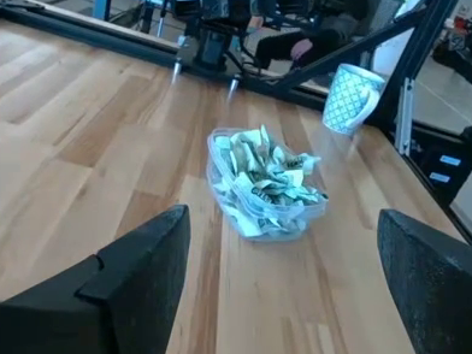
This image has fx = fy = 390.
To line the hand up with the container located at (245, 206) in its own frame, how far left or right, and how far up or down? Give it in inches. 0.8 left; 4.1 down
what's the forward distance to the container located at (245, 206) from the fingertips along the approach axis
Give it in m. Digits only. 0.221
